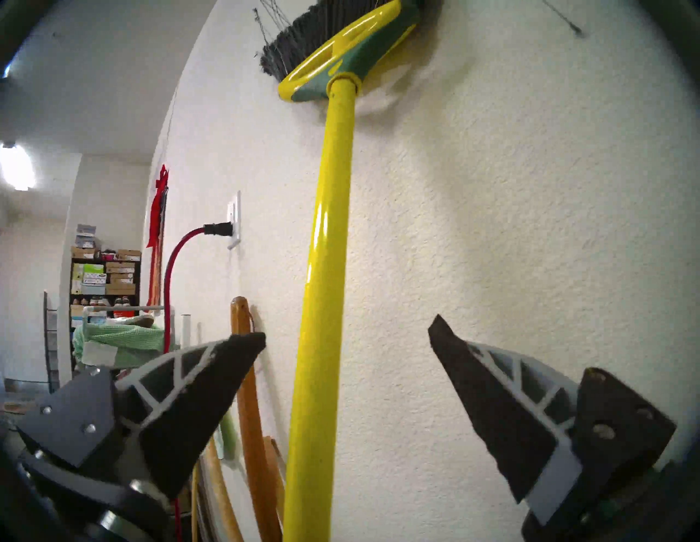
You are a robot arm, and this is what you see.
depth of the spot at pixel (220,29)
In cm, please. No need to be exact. 106cm
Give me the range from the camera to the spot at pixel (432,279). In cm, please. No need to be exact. 22cm
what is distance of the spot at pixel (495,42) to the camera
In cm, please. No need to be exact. 19cm
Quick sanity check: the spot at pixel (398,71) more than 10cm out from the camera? yes
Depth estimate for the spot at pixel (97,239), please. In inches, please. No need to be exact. 98in
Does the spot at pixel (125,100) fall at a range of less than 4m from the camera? yes
